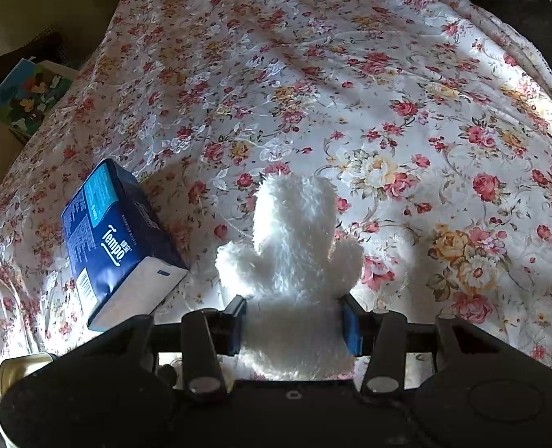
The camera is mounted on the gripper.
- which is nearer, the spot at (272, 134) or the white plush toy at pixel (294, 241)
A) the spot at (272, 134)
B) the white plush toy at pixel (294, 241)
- B
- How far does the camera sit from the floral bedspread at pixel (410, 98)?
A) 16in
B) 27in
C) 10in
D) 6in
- C
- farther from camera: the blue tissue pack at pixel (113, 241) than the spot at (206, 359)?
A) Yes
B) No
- A
